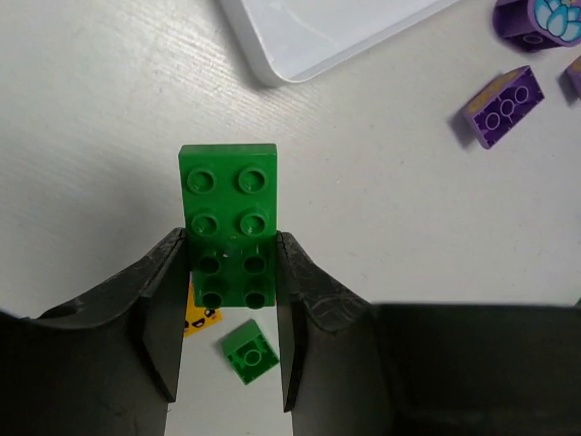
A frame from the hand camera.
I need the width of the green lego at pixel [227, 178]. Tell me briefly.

The physical width of the green lego at pixel [227, 178] comes out to 3.1 centimeters.

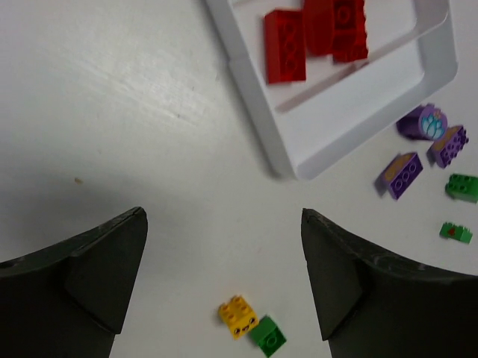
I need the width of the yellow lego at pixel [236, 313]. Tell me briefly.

The physical width of the yellow lego at pixel [236, 313] comes out to 3.0 centimeters.

